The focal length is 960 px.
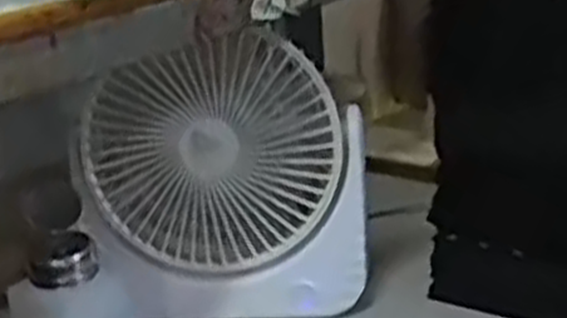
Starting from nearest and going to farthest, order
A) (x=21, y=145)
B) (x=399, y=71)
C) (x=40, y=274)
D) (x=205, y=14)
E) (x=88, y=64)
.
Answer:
(x=88, y=64), (x=205, y=14), (x=40, y=274), (x=21, y=145), (x=399, y=71)

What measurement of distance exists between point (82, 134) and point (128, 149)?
0.104 feet

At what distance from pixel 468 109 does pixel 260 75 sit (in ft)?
0.456

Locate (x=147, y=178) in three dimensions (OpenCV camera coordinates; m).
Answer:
(-0.091, 0.013, 0.640)

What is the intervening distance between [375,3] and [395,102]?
6.08 inches

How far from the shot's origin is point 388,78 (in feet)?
3.638

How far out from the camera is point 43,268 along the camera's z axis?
0.532 metres

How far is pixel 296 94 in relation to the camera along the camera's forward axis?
65.4 centimetres

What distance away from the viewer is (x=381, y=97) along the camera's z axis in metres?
1.141

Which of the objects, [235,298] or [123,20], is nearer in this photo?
[123,20]

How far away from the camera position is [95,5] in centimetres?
40.7

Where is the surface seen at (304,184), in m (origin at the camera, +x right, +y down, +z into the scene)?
(0.013, 0.017, 0.627)

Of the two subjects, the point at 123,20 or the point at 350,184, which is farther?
the point at 350,184

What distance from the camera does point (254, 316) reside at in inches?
25.76

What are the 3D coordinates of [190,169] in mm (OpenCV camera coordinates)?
(-61, 7, 624)

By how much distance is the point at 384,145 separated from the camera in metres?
1.015

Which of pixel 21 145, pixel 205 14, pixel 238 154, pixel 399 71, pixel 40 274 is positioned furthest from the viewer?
pixel 399 71

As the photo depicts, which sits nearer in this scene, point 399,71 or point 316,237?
point 316,237

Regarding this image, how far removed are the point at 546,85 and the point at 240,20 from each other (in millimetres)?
217

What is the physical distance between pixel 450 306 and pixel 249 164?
6.90 inches

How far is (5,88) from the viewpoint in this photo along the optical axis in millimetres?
382

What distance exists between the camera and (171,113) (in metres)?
0.604
